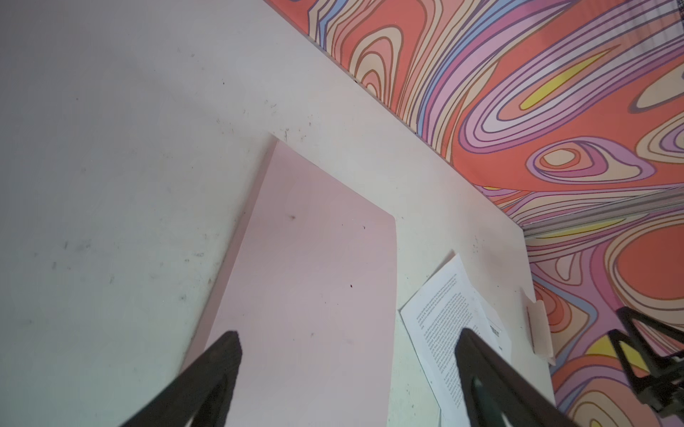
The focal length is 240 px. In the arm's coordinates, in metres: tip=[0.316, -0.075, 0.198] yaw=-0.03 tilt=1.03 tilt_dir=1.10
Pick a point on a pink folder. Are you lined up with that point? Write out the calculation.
Pink folder: pixel (305, 289)
Spot straight below the gripper: (230, 334)
Error right in the picture ≈ 0.077 m
Error up in the picture ≈ 0.043 m
Picture right, in the arm's axes = (cos(yaw), sin(yaw)) = (cos(-0.03), sin(-0.03)) = (1.000, -0.030)
Picture up, in the arm's axes = (-sin(yaw), cos(yaw)) = (0.030, 1.000)
Move = error right × picture right + error up × picture up = 0.077 × (1.000, -0.030) + 0.043 × (0.030, 1.000) = (0.078, 0.041) m
Target = tip + move = (0.316, -0.075) + (0.078, 0.041) = (0.394, -0.034) m
Distance to move = √(0.078² + 0.041²) = 0.088 m
Lined up (within 0.02 m)? 0.088 ≥ 0.02, so no
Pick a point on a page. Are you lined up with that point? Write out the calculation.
Page: pixel (442, 309)
Spot straight below the gripper: (230, 334)
Error right in the picture ≈ 0.351 m
Error up in the picture ≈ 0.030 m
Picture right, in the arm's axes = (cos(yaw), sin(yaw)) = (cos(-0.03), sin(-0.03)) = (1.000, -0.030)
Picture up, in the arm's axes = (-sin(yaw), cos(yaw)) = (0.030, 1.000)
Move = error right × picture right + error up × picture up = 0.351 × (1.000, -0.030) + 0.030 × (0.030, 1.000) = (0.352, 0.019) m
Target = tip + move = (0.316, -0.075) + (0.352, 0.019) = (0.668, -0.056) m
Distance to move = √(0.352² + 0.019²) = 0.353 m
Lined up (within 0.02 m)? 0.353 ≥ 0.02, so no
